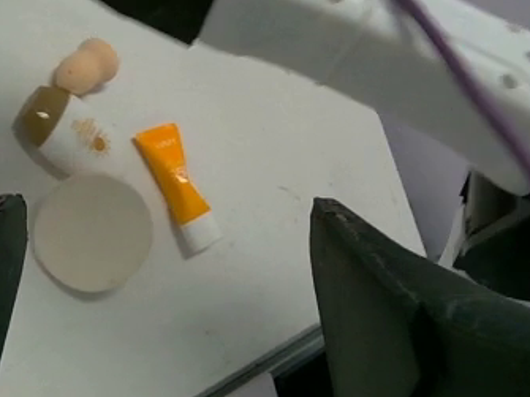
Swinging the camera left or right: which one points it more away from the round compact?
right
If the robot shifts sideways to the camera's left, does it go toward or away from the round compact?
toward
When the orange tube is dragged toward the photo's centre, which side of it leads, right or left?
right
